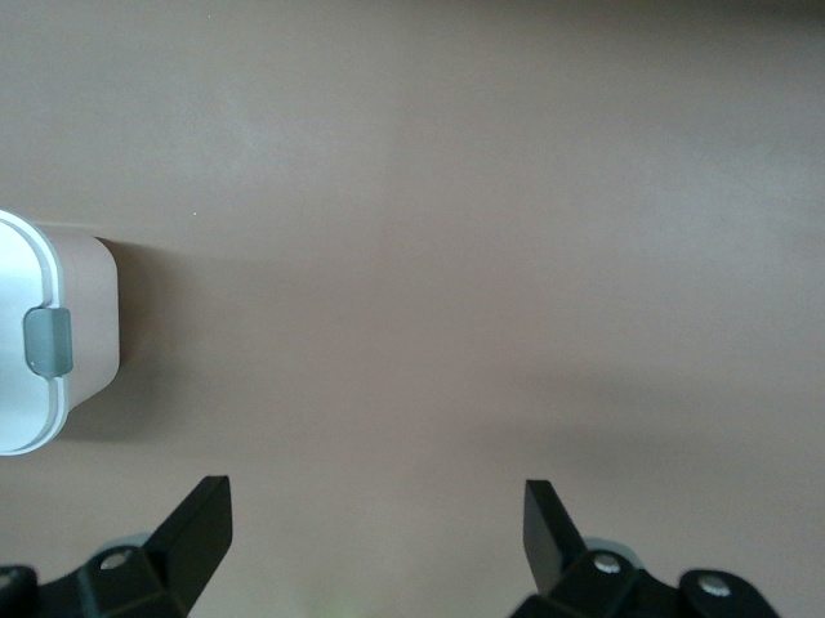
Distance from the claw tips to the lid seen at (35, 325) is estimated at 43.5cm.
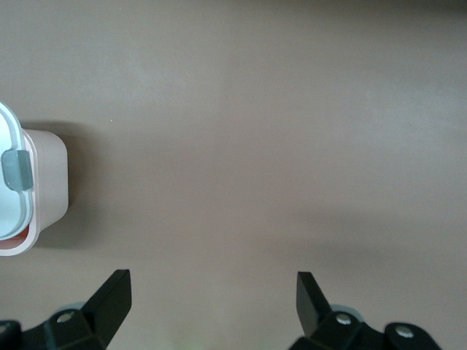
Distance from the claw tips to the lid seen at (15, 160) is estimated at 43.1cm.
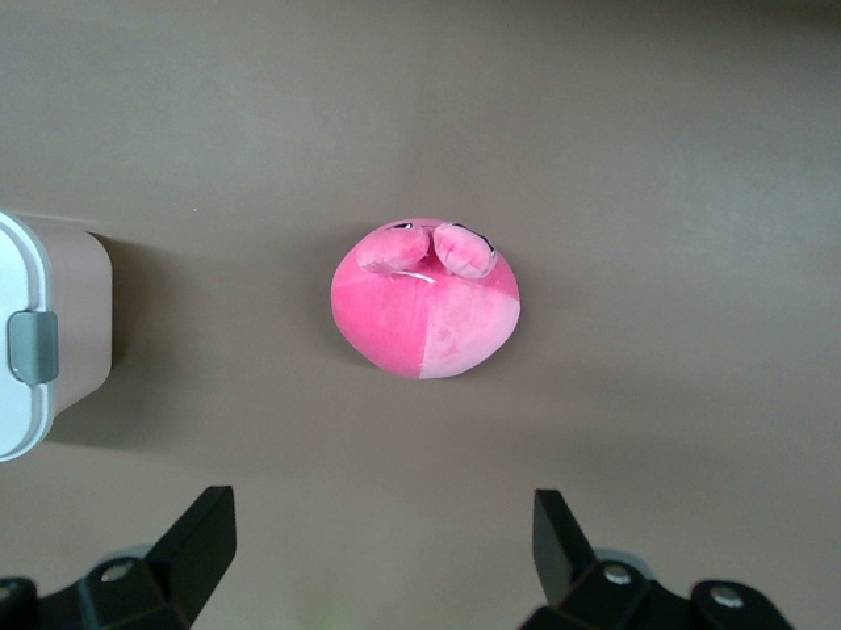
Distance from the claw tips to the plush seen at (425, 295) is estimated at 28.2cm.
